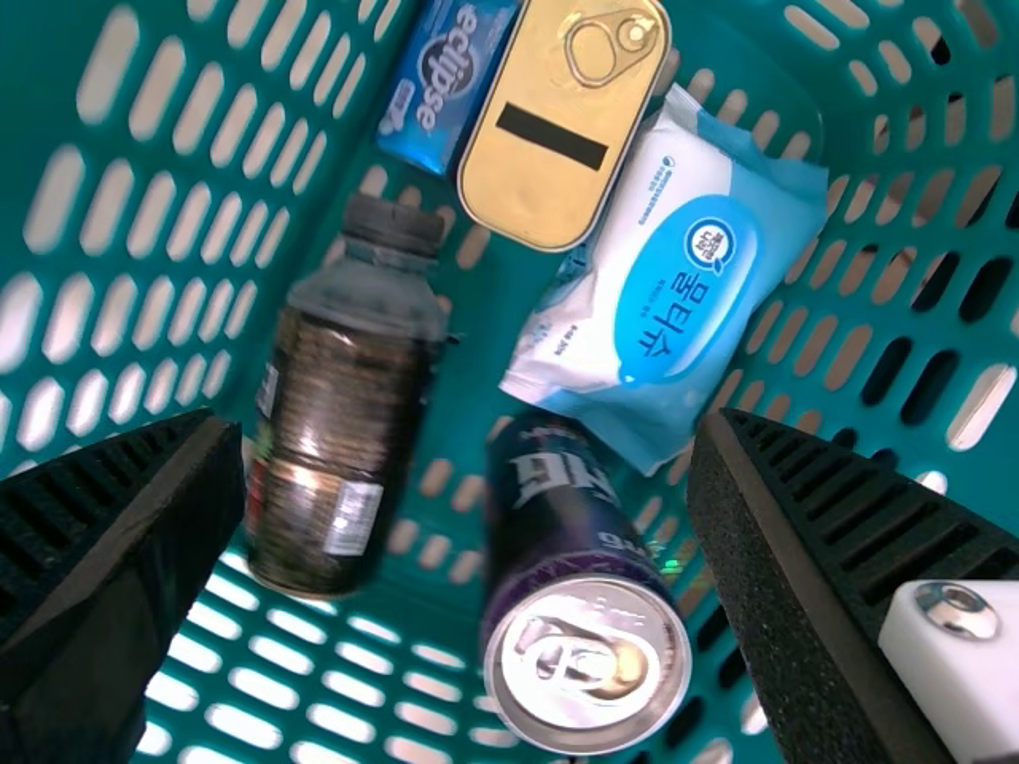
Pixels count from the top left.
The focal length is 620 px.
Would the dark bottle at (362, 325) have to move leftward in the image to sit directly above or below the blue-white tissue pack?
no

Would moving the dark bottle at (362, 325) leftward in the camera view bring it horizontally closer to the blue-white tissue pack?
no

